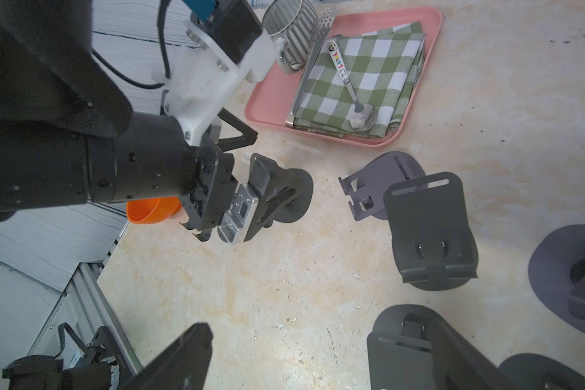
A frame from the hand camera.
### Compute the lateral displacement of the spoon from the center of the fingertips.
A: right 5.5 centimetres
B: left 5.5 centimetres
A

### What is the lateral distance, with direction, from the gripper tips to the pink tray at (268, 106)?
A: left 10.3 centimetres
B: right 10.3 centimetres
A

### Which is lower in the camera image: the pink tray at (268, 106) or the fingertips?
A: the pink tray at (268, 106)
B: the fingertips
B

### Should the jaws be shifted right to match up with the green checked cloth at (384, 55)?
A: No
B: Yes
B

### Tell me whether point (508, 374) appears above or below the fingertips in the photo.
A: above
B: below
B

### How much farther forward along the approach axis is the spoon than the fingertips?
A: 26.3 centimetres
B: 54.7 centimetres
A

